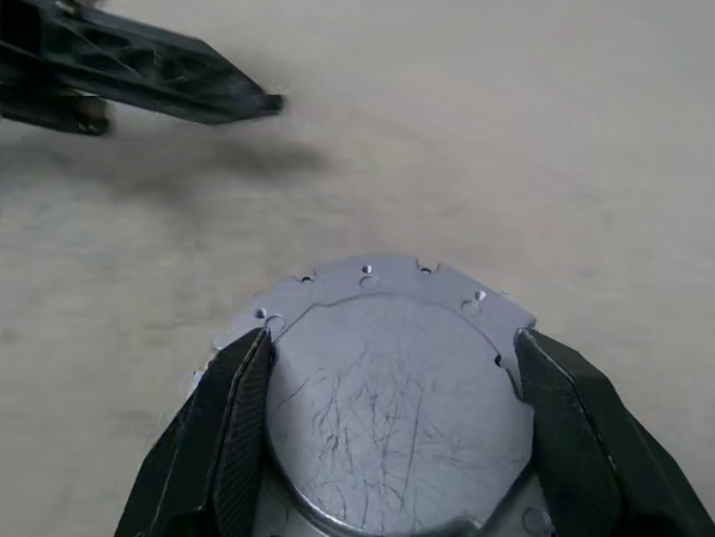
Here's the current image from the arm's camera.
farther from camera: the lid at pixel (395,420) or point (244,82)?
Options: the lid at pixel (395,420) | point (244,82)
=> point (244,82)
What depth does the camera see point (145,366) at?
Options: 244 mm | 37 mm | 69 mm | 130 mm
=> 130 mm
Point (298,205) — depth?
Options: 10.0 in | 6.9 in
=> 6.9 in
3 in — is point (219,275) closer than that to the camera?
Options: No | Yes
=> No
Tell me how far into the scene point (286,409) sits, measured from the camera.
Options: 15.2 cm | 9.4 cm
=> 9.4 cm
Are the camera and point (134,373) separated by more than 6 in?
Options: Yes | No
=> No
